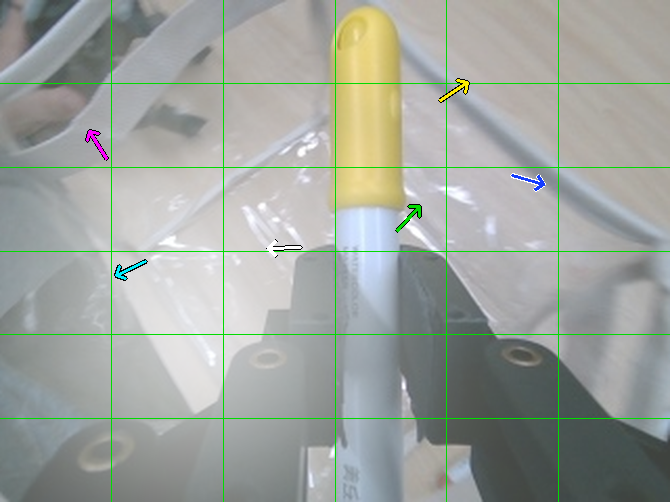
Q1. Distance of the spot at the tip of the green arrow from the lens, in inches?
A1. about 14.5 inches

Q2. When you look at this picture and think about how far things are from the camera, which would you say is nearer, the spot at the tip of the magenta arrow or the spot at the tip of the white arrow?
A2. the spot at the tip of the magenta arrow

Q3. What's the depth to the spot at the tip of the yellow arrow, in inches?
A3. about 16.0 inches

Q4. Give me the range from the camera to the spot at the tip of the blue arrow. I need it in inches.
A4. about 14.6 inches

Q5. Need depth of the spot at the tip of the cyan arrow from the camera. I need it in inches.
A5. about 14.0 inches

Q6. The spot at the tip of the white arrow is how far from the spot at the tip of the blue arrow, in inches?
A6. about 8.9 inches

